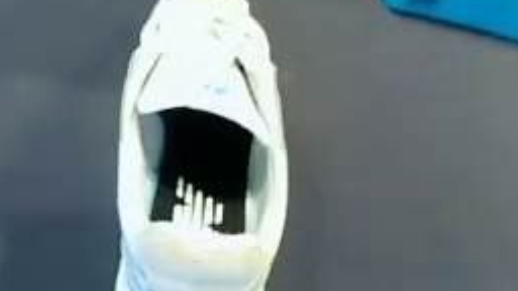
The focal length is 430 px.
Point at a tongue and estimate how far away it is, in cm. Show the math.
Position in the image: (183, 81)
Opposite edges: (150, 78), (254, 103)
Size in the image = sqrt((254 - 150)^2 + (103 - 78)^2) = 107 px
True size ≈ 5.5 cm
Depth = focal length * true size / size in the image = 430 * 5.5 / 107 = 22.1 cm
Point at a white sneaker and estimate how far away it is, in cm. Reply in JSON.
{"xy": [201, 136], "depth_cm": 27.0}
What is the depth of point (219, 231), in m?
0.25
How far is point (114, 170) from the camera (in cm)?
30.7
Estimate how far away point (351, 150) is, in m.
0.34
